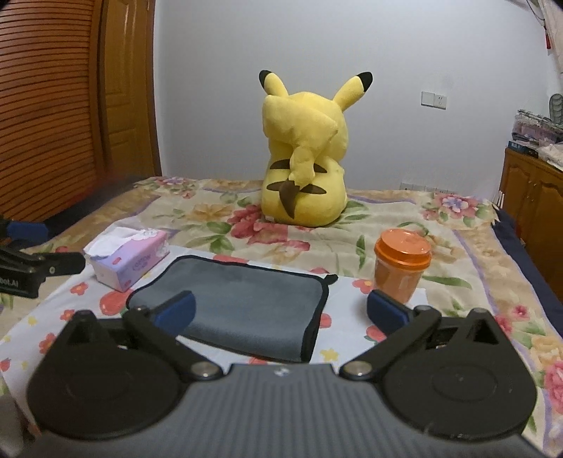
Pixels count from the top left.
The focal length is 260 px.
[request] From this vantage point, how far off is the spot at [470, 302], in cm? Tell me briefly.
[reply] Looking through the camera, the spot at [470, 302] is about 39.9 centimeters away.
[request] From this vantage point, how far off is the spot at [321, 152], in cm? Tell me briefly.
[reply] Looking through the camera, the spot at [321, 152] is about 65.5 centimeters away.
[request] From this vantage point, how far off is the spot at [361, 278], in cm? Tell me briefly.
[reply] Looking through the camera, the spot at [361, 278] is about 48.9 centimeters away.
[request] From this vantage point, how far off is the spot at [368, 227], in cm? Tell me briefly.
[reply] Looking through the camera, the spot at [368, 227] is about 67.8 centimeters away.
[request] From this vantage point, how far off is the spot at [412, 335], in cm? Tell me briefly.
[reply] Looking through the camera, the spot at [412, 335] is about 6.9 centimeters away.
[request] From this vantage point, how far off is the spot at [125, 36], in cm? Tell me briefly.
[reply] Looking through the camera, the spot at [125, 36] is about 116.1 centimeters away.
